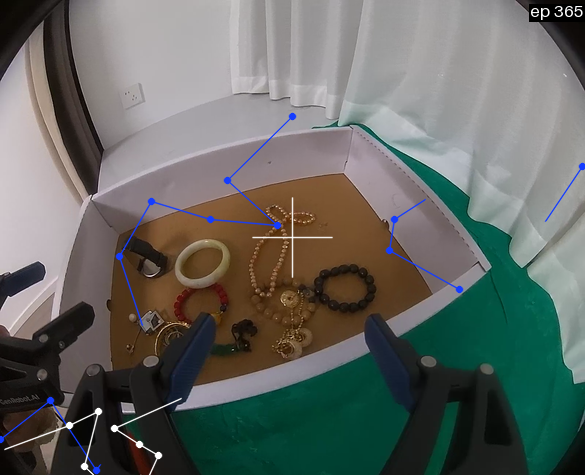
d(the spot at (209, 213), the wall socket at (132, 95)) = 72.8 cm
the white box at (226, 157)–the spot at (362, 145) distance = 21.6 cm
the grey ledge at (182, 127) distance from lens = 60.3 cm
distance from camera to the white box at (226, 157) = 30.3 cm
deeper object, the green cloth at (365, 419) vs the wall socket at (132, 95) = The wall socket
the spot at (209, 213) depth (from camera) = 34.2 cm
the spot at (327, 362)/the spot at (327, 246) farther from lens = The spot at (327, 246)
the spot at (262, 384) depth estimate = 12.6 cm
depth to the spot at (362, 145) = 32.6 cm
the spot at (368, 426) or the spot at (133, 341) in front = The spot at (368, 426)
